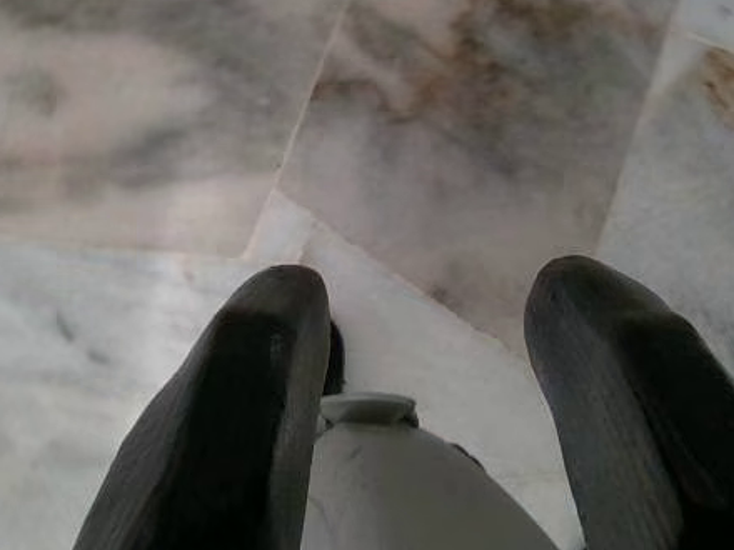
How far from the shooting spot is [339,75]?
2.165 ft

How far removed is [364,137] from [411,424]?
390mm

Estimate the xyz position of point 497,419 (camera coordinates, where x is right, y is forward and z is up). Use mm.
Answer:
(127, 664, -140)

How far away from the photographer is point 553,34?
0.68m

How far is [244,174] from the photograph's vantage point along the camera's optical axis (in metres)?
0.65

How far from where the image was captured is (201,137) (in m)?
0.65

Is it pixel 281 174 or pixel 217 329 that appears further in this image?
pixel 281 174

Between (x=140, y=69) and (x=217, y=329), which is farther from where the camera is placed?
(x=140, y=69)

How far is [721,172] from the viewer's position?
2.275 feet

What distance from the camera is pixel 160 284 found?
25.40 inches

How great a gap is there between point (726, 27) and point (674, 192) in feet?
0.63

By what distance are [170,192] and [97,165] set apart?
73 millimetres

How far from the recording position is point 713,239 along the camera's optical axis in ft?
2.27

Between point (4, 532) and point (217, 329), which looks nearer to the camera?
point (217, 329)

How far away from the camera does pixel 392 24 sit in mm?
666

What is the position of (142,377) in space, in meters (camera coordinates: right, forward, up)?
(-0.210, 0.646, -0.096)

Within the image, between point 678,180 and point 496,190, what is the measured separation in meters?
0.19

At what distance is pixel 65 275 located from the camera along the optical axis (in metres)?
0.64

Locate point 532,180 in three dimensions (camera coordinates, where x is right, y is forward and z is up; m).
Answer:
(0.166, 0.673, 0.094)

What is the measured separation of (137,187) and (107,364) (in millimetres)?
168

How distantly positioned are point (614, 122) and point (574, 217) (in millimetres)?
109
